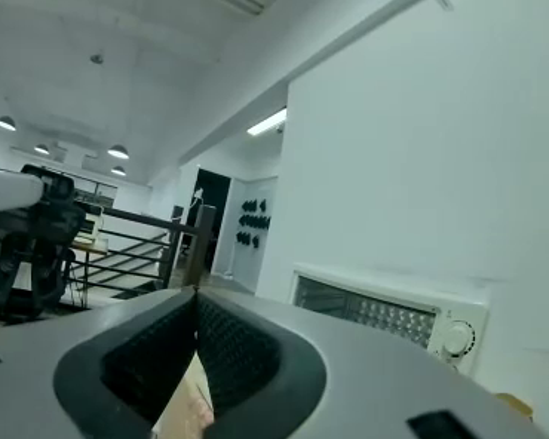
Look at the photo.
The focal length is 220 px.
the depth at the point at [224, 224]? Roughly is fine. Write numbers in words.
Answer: Five hundred seventeen centimetres
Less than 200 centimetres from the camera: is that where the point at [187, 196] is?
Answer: No
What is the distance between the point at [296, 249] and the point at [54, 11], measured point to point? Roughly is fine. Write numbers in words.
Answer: Three hundred ninety-nine centimetres
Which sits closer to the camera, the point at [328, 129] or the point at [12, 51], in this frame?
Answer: The point at [328, 129]
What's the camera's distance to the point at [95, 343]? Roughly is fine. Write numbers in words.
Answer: Five centimetres
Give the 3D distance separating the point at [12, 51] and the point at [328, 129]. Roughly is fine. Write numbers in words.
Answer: Five hundred nine centimetres
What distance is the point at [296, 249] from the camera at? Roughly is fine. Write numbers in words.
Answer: One hundred fourteen centimetres
